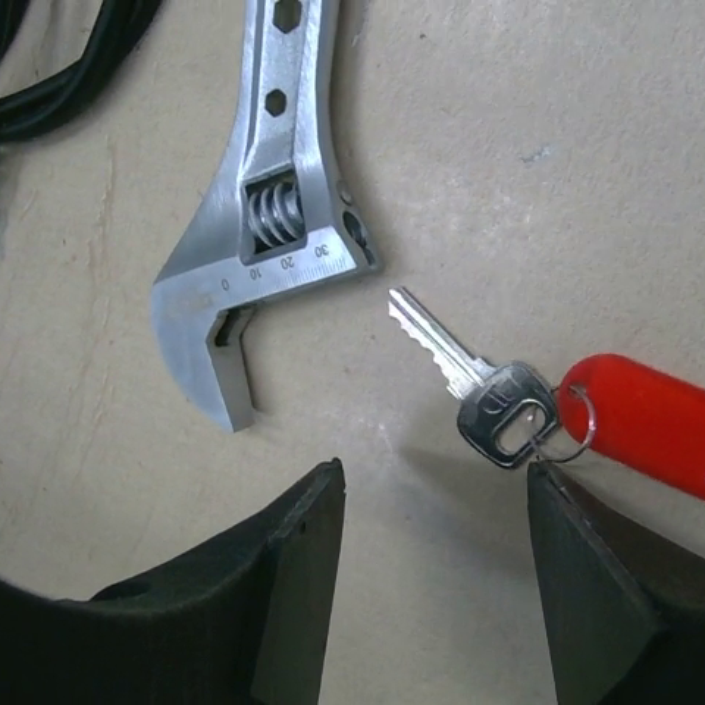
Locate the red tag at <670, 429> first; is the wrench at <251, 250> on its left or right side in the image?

left

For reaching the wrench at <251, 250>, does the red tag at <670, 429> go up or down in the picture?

up

